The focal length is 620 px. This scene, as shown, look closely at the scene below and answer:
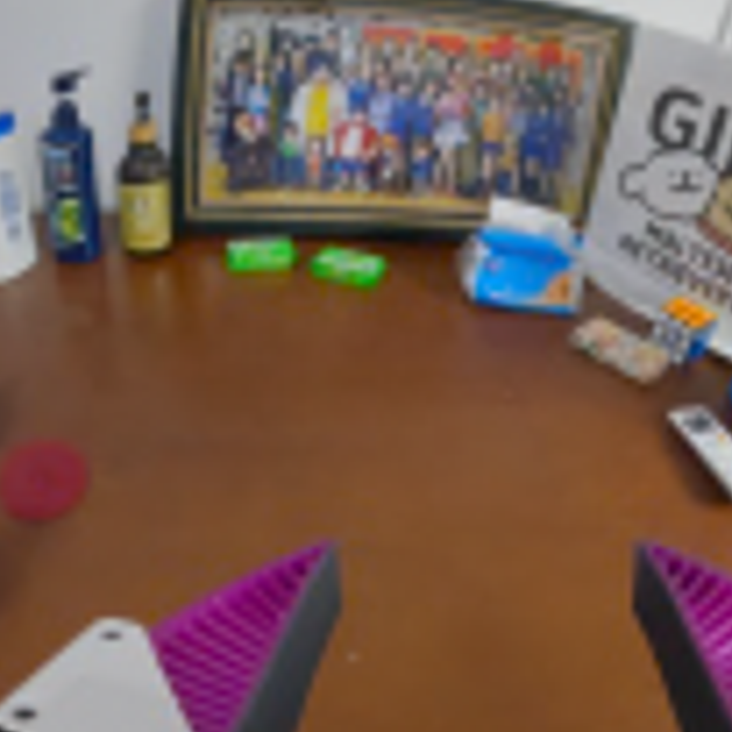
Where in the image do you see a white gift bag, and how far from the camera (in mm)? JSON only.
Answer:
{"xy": [721, 152], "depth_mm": 571}

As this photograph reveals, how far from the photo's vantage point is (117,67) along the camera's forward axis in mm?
743

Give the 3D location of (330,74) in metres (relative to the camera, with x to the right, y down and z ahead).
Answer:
(-0.057, -0.362, 0.724)

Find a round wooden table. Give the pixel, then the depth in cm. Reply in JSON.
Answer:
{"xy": [337, 486], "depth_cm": 49.0}

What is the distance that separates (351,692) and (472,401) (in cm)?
31.0

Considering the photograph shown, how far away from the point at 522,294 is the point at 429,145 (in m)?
0.241

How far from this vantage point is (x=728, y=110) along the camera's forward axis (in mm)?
546

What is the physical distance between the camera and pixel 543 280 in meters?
0.706

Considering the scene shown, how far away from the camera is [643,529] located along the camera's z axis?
46.0cm

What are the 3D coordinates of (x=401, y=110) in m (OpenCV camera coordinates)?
(0.037, -0.327, 0.753)

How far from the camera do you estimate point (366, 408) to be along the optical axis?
0.567 metres

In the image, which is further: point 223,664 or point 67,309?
point 67,309

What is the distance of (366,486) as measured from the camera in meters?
0.491

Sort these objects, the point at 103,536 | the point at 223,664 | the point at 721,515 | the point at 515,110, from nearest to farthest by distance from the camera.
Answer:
the point at 223,664, the point at 103,536, the point at 721,515, the point at 515,110

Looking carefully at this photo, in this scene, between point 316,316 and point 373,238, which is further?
point 373,238

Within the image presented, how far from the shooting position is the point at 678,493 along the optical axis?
49.0 cm

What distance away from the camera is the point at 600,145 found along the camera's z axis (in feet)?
2.577

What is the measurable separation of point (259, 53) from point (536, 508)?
2.018ft

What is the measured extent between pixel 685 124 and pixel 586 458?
399 millimetres
